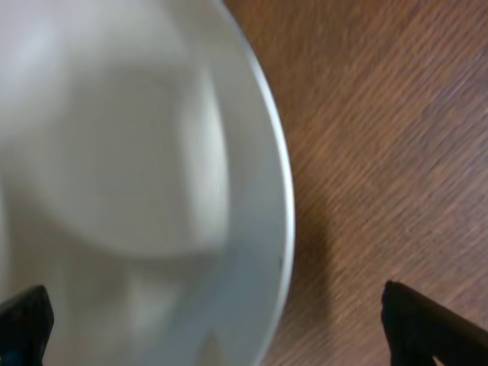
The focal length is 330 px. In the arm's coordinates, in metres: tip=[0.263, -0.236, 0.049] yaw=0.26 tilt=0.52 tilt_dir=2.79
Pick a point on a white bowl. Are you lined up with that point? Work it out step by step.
White bowl: at (96, 164)
Where the gripper would land: (259, 250)
Offset right in the image ≈ -0.091 m
Offset up in the image ≈ 0.032 m
Image right, in the arm's axes = (cos(yaw), sin(yaw)) = (cos(0.26), sin(0.26)) = (0.966, 0.257)
Image up, in the arm's axes = (-sin(yaw), cos(yaw)) = (-0.257, 0.966)
Move = offset right × image right + offset up × image up = -0.091 × (0.966, 0.257) + 0.032 × (-0.257, 0.966) = (-0.096, 0.008) m
Goal = tip + move = (0.263, -0.236) + (-0.096, 0.008) = (0.167, -0.228) m
Distance to move = √((-0.096)² + 0.008²) = 0.096 m
Lined up (within 0.02 m)? 0.096 ≥ 0.02, so no
